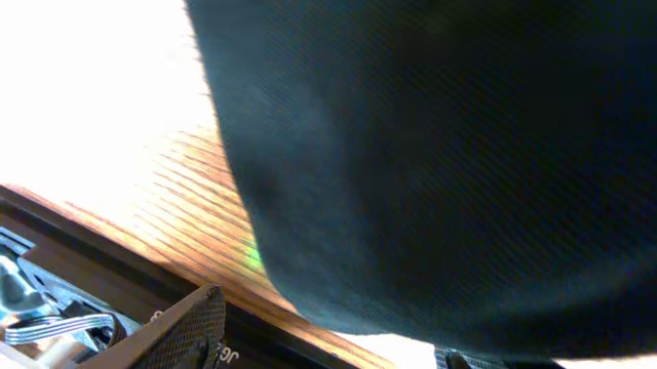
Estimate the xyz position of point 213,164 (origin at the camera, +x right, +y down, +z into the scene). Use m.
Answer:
(-0.040, -0.007, 0.113)

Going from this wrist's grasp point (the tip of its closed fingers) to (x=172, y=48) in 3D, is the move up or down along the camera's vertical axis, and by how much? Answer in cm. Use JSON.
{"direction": "up", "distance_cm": 7.1}

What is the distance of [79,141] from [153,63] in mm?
67

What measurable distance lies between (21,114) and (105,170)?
0.042 m

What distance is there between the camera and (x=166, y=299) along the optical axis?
0.164 meters

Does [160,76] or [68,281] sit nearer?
[160,76]

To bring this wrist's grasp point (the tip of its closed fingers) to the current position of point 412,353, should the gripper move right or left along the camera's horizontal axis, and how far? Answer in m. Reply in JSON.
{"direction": "right", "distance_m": 0.035}

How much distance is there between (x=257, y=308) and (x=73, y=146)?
10.9cm

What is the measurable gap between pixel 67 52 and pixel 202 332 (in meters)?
0.100

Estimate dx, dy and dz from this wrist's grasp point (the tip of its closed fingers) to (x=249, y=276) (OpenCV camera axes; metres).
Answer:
(-0.035, 0.007, 0.053)

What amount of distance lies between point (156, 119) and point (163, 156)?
1.6 centimetres

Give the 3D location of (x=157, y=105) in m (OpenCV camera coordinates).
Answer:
(-0.055, -0.026, 0.106)

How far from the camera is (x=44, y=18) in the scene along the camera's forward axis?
0.336 ft

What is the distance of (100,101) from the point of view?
0.116 metres

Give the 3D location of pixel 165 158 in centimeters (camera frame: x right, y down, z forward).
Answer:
(-6.0, -1.0, 12.1)

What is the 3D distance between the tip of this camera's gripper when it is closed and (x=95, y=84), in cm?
10.5

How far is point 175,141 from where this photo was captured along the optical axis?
0.373ft

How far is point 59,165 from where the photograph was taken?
0.154m

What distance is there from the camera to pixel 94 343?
18.1cm

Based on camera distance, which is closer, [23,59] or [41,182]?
[23,59]

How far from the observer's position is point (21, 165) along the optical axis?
16.8 centimetres

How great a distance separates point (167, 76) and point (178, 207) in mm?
59

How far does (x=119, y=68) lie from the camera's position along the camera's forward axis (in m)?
0.103

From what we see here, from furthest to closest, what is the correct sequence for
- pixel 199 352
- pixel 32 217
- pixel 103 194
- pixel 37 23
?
pixel 32 217 → pixel 103 194 → pixel 37 23 → pixel 199 352

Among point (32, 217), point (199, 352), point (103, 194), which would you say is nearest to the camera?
point (199, 352)

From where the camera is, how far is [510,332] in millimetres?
66
